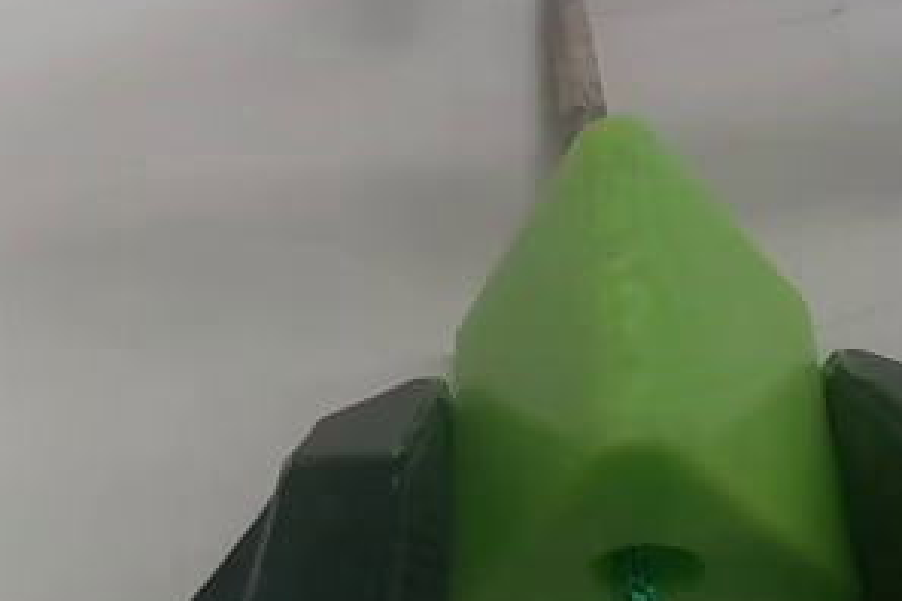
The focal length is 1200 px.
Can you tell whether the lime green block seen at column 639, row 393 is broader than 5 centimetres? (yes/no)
no
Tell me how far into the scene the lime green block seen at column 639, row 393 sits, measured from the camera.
Looks like 3.1 inches.
